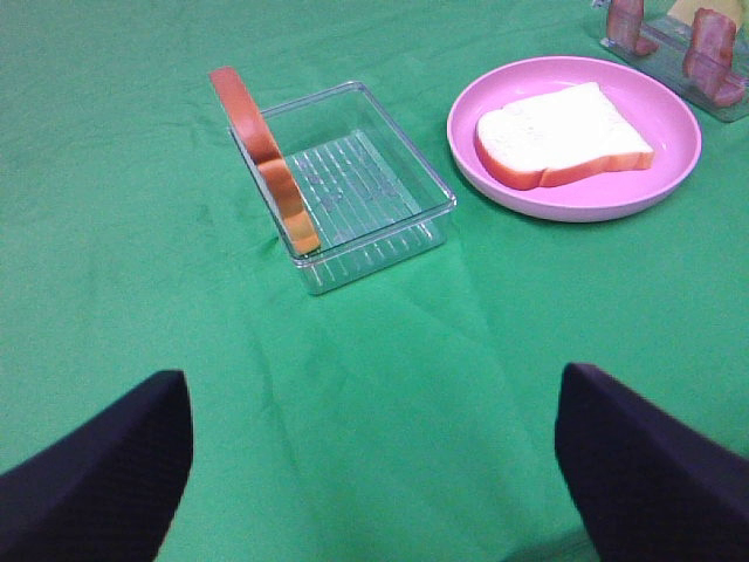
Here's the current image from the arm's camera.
State the distance between the gripper fingertips and the plate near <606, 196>. [inches] Answer in JSON. -> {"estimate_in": 17}
What forward advance puts the fingertips level with the bread slice near <559, 137> (inches)? Answer in JSON. -> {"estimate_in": 16}
Is the gripper to the left of the bread slice near <559, 137> in the image? Answer in JSON. -> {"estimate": true}
